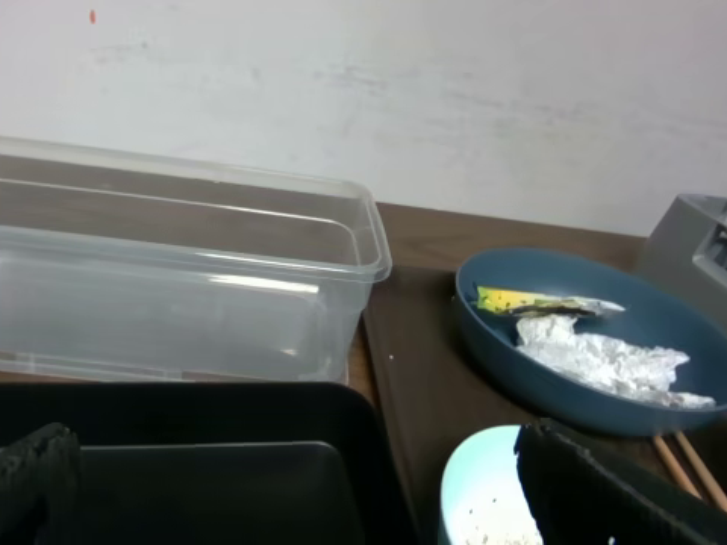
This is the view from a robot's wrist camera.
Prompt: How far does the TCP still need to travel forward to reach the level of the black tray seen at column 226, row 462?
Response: 5.0 inches.

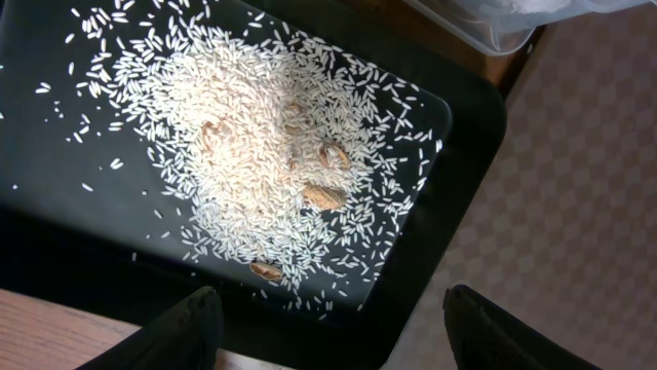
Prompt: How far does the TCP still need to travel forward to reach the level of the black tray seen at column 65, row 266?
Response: 2.8 inches.

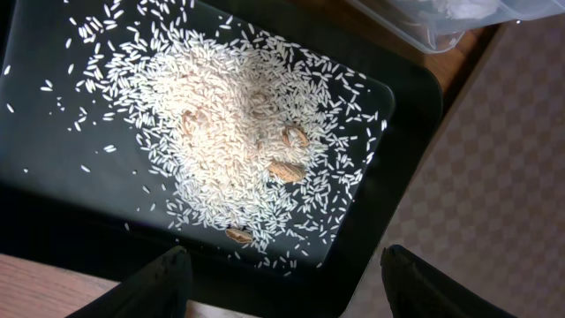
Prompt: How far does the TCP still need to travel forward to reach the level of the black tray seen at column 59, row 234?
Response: 2.8 inches.

